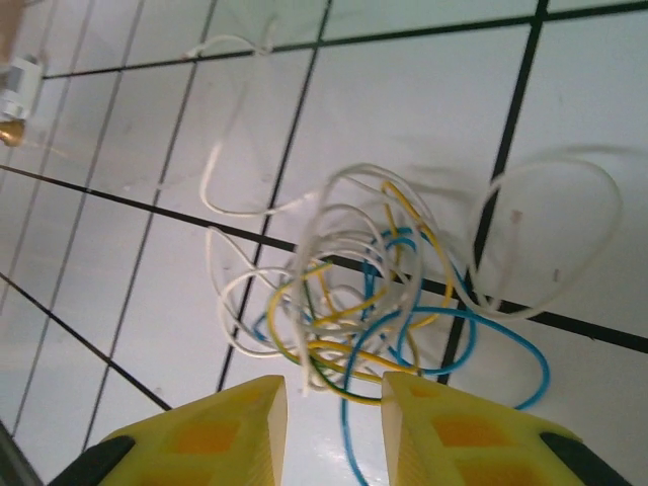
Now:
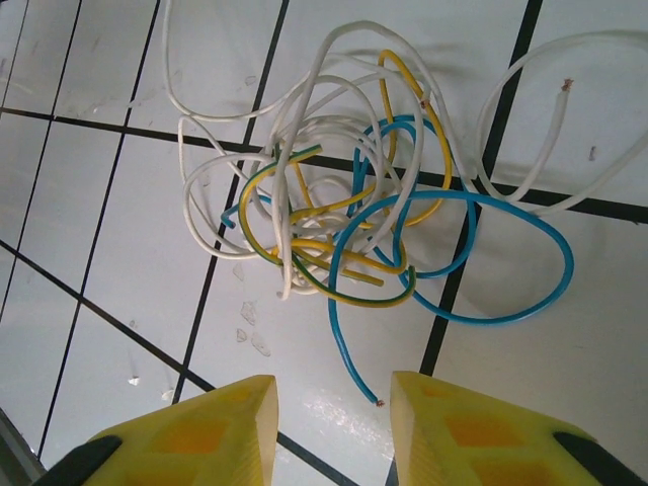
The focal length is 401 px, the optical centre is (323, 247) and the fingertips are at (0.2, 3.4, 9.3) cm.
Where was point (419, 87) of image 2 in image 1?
[416, 212]
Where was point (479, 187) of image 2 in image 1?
[472, 298]
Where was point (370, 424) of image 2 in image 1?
out of view
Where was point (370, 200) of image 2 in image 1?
[381, 306]
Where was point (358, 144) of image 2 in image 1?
[366, 255]
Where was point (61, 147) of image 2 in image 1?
[94, 218]
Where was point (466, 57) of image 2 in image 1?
[453, 178]
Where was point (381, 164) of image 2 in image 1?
[388, 271]
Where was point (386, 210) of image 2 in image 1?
[393, 320]
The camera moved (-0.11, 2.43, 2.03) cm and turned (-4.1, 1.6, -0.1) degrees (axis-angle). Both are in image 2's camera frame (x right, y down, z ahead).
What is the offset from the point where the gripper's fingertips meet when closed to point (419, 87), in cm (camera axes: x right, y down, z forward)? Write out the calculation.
In image 1: (416, 212)
Lens distortion: small
Corrected for the turn = (416, 212) rotated by (4.1, -1.6, 0.1) degrees = (405, 183)
Disparity in y = 183 − 87 = 96 px
Pixels from centre = 183 − 247 = -64 px
Depth = (focal length × move down − pixels from centre × move ahead) / disparity = (401 × 2.43 − (-64) × 2.03) / 96 = (974.43 − (-129.92)) / 96 = 1104.35 / 96 = 11.5 cm
Right of the camera = (x − centre x) × depth / focal length = (419 − 323) × 11.5 / 401 = 2.8 cm
Down from the camera = (y − centre y) × depth / focal length = (87 − 247) × 11.5 / 401 = -4.6 cm
From the fingertips = (right, down, depth) − fingertips = (2.8, -4.6, 11.5) − (0.2, 3.4, 9.3) = (2.6, -8.0, 2.2) cm
Between the fingers? no
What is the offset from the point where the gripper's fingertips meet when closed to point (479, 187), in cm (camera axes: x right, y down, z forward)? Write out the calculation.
In image 1: (472, 298)
Lens distortion: small
Corrected for the turn = (472, 298) rotated by (4.1, -1.6, 0.1) degrees = (458, 269)
Disparity in y = 269 − 187 = 82 px
Pixels from centre = 269 − 247 = 22 px
Depth = (focal length × move down − pixels from centre × move ahead) / disparity = (401 × 2.43 − 22 × 2.03) / 82 = (974.43 − 44.66) / 82 = 929.77 / 82 = 11.3 cm
Right of the camera = (x − centre x) × depth / focal length = (479 − 323) × 11.3 / 401 = 4.4 cm
Down from the camera = (y − centre y) × depth / focal length = (187 − 247) × 11.3 / 401 = -1.7 cm
From the fingertips = (right, down, depth) − fingertips = (4.4, -1.7, 11.3) − (0.2, 3.4, 9.3) = (4.2, -5.1, 2.0) cm
Between the fingers? no
